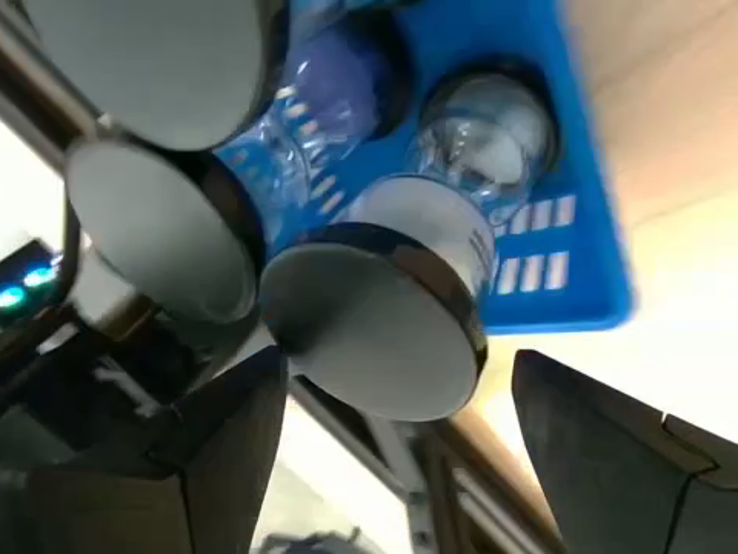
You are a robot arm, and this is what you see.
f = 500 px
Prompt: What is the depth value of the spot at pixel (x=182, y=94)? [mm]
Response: Around 76 mm.

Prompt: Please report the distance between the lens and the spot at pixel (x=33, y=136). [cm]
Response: It's roughly 24.2 cm from the lens.

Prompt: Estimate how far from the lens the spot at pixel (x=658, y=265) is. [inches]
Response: About 6.8 in.

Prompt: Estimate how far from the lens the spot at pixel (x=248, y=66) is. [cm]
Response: The spot at pixel (x=248, y=66) sits about 6.8 cm away.

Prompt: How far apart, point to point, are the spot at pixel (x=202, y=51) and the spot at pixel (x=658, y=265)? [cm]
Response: roughly 16.2 cm

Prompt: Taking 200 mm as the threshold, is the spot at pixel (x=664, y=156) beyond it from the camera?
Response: nope

